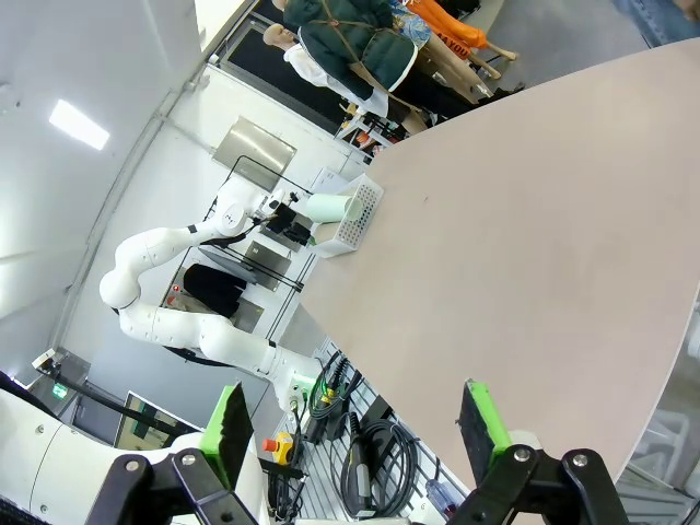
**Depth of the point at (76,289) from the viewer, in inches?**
It's 150.7 in away.

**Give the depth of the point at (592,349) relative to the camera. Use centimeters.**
31.7 cm.

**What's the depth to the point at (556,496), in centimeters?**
The depth is 8.5 cm.

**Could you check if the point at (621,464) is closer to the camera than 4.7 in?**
no

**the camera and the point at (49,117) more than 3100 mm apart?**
no

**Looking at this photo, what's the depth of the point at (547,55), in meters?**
The camera is 2.300 m from the point at (547,55).

